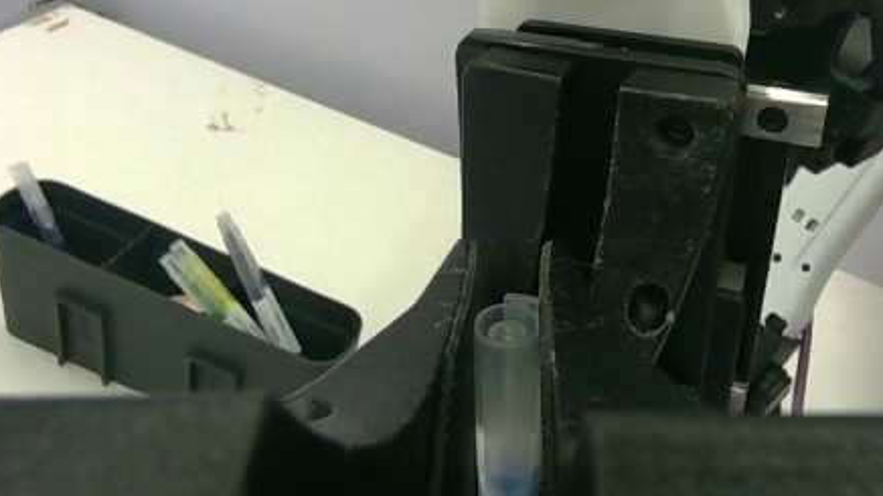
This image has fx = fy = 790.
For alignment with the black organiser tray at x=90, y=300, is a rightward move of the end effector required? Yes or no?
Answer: No
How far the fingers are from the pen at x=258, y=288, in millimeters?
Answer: 379 millimeters
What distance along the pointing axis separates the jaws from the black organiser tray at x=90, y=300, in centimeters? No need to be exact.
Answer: 18 centimeters
